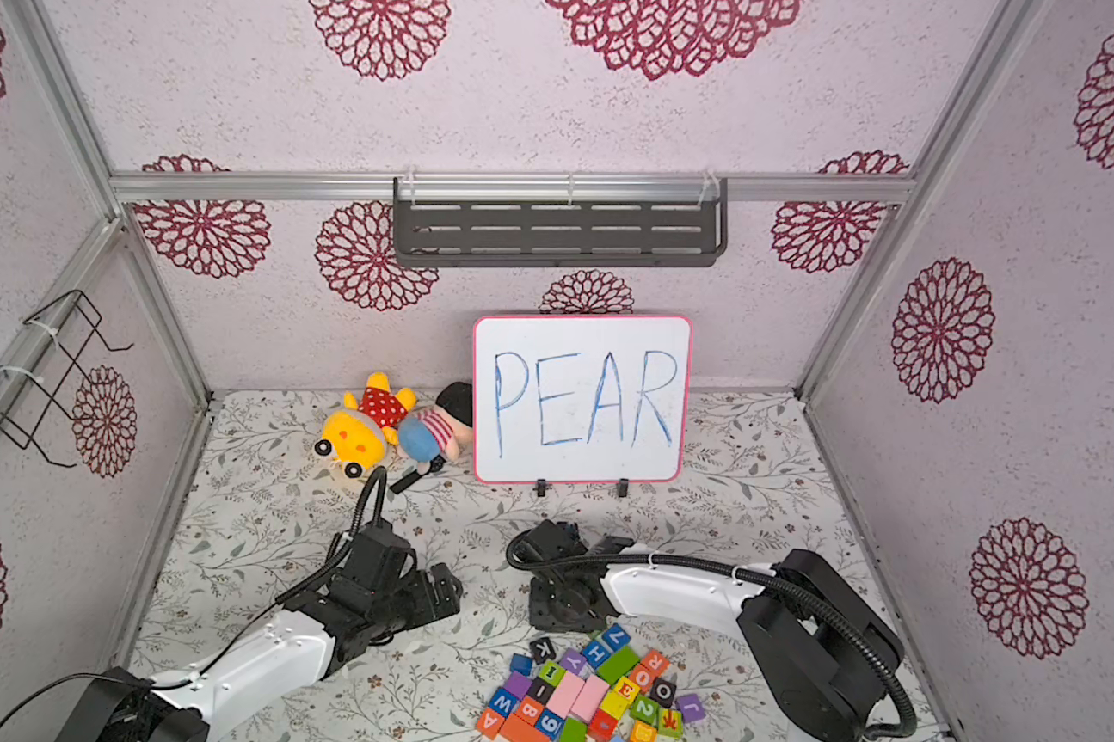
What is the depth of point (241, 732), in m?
0.841
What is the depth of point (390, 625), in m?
0.751
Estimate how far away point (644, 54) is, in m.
0.829
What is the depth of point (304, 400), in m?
1.232
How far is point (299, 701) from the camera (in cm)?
87.0
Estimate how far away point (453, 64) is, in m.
0.833
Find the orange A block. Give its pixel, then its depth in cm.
(489, 722), 83.6 cm
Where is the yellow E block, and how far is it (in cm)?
(617, 702), 84.4 cm
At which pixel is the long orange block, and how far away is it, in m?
(520, 733), 0.834 m
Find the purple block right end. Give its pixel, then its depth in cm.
(692, 707), 85.1 cm
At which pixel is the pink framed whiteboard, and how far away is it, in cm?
(557, 398), 103.4 cm
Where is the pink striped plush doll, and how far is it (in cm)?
(444, 428), 108.8 cm
